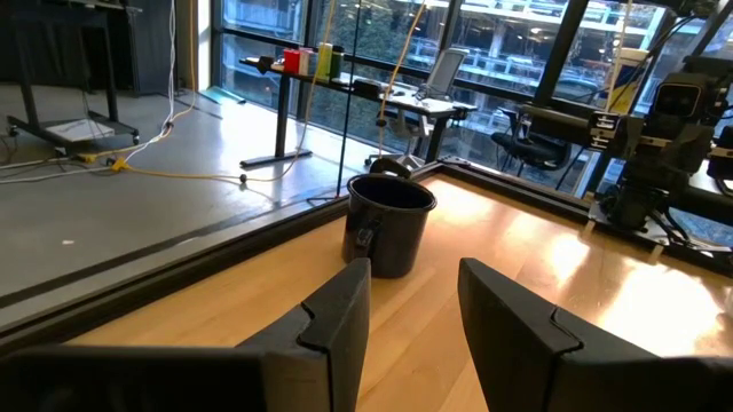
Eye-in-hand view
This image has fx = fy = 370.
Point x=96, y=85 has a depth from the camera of 3.25 m.
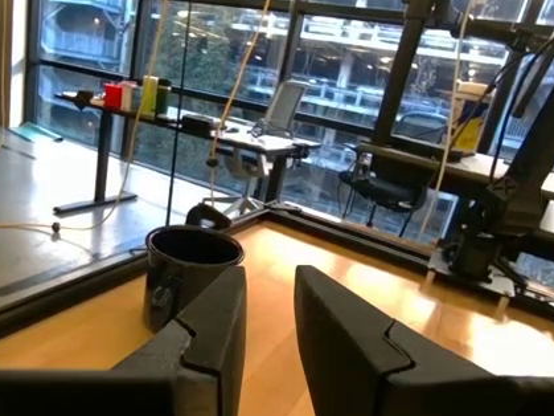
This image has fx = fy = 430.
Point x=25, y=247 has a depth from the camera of 2.16 m.
